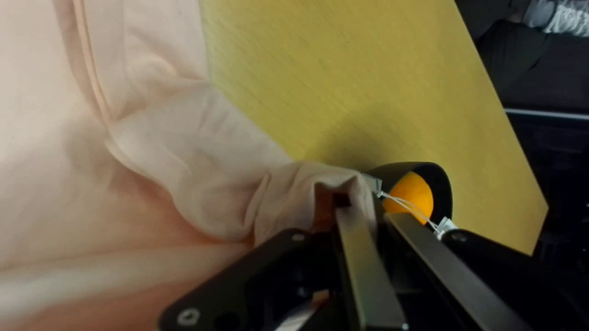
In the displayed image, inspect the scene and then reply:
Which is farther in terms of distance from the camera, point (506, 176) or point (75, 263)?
point (506, 176)

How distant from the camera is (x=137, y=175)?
0.177 meters

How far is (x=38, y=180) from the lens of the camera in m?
0.155

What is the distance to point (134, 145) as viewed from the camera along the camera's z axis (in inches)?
6.34

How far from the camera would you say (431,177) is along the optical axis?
330 millimetres

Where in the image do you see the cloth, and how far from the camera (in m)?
[184,151], 0.172 m

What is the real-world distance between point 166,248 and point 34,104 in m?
0.090

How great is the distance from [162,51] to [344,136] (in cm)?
17.8

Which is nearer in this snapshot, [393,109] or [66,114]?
[66,114]

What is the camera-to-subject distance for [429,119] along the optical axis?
40.4cm

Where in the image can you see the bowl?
[441, 188]

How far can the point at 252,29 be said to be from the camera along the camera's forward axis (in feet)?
0.735

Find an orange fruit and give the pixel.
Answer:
[412,193]

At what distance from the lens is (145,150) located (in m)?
0.164

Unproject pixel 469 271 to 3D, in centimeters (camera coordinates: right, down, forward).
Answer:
(4.9, 2.9, 9.4)

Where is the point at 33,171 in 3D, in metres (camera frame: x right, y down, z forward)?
(-0.119, 0.002, 0.153)

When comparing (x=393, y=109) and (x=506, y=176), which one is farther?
(x=506, y=176)

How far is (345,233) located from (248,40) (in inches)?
6.29

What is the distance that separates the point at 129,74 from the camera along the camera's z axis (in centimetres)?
16.9

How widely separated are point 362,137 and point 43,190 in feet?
0.829
